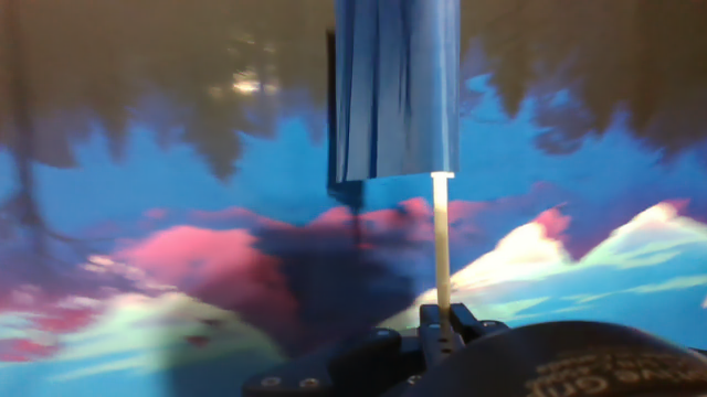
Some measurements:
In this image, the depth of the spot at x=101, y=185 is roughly 422 millimetres.
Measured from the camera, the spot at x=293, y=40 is 440 millimetres away.
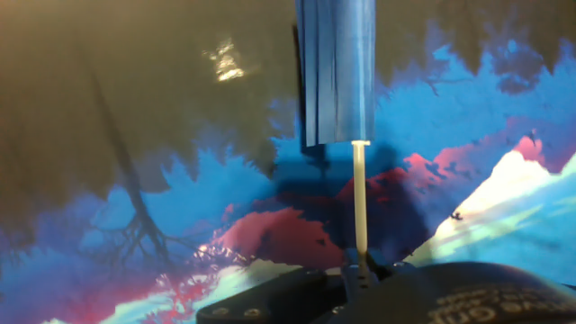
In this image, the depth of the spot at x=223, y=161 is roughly 481 millimetres.
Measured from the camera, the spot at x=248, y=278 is 506 millimetres away.
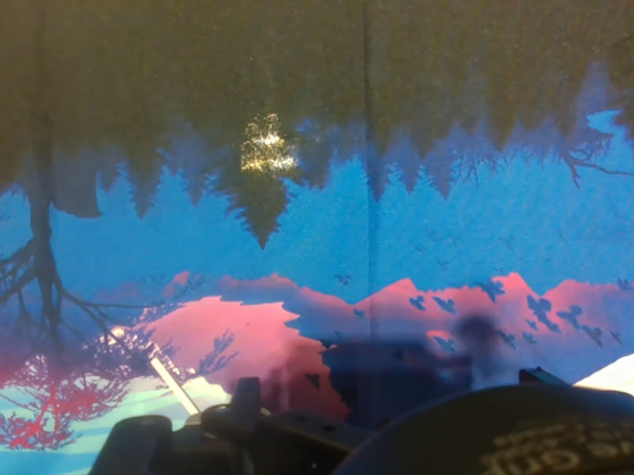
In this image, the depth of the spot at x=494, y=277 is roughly 433 millimetres.
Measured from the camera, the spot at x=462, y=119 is 430 millimetres away.
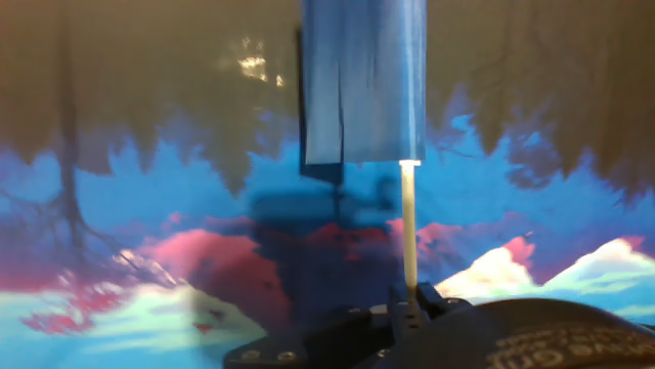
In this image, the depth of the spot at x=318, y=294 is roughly 506 millimetres.
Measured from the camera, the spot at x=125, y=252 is 466 millimetres away.
